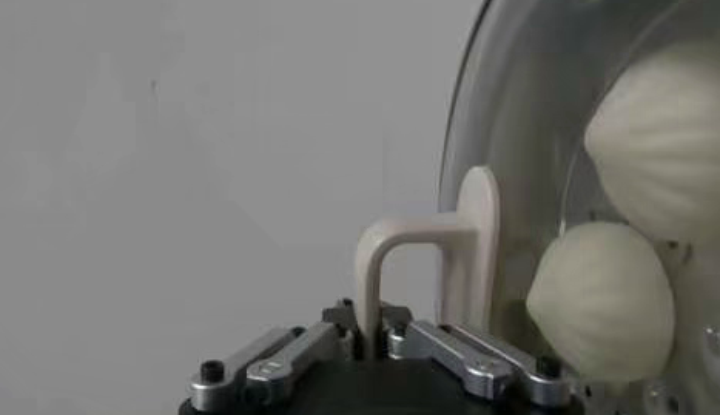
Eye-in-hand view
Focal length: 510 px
- Camera-to-buns at 696,136 range? Report lengths in centimeters.
- 17.2 cm
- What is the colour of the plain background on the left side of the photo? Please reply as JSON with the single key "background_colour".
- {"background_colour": "grey"}
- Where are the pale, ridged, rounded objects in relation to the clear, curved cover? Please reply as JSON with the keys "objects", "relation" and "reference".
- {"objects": "pale, ridged, rounded objects", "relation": "behind", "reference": "clear, curved cover"}
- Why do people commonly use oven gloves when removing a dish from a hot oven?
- People use oven gloves to protect their hands from burns.
- Tell me the distance between the buns at 696,136 and pixel 142,369. Report lengths in centimeters.
- 47.8 cm
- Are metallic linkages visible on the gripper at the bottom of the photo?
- Yes, metallic linkages are visible on the gripper.
- Guess how far pixel 142,369 is from the lens. Report lengths in centimeters.
- 47.8 cm
